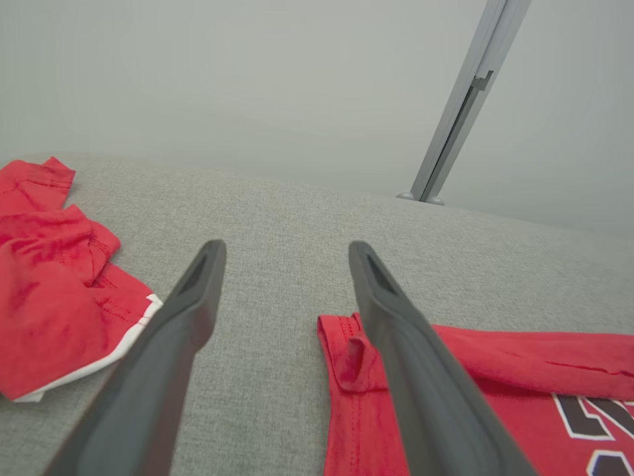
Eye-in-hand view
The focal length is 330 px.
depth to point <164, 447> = 5.9 cm.
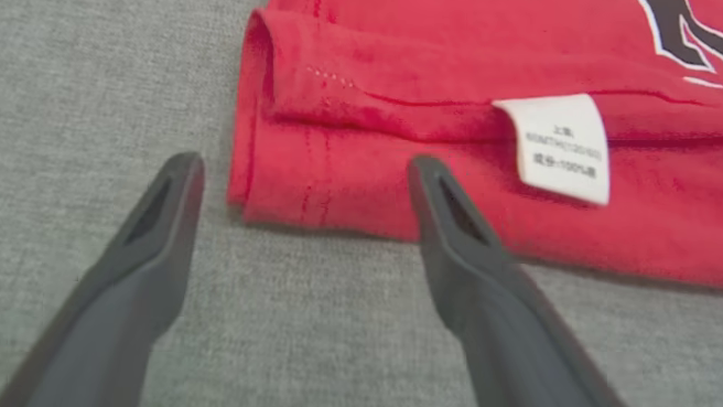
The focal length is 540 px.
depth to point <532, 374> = 6.7 cm.
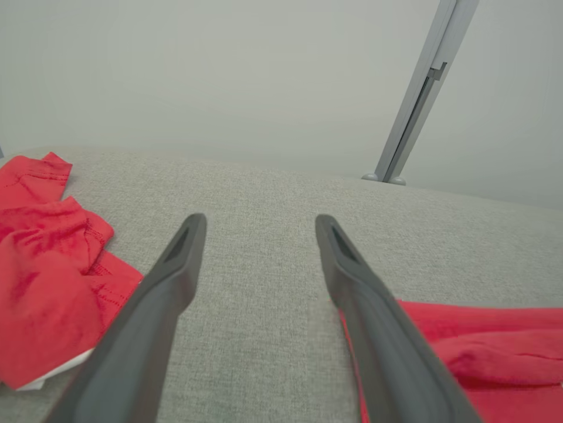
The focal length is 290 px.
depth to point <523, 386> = 18.5 cm.
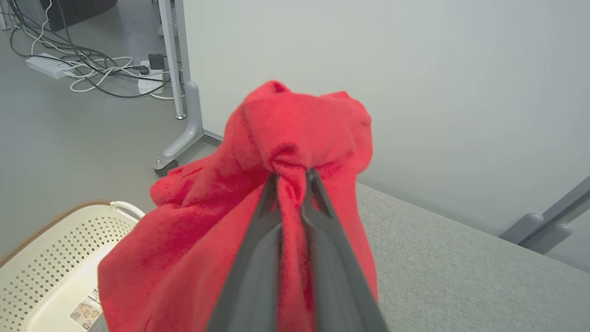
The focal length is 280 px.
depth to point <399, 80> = 55.6 cm.
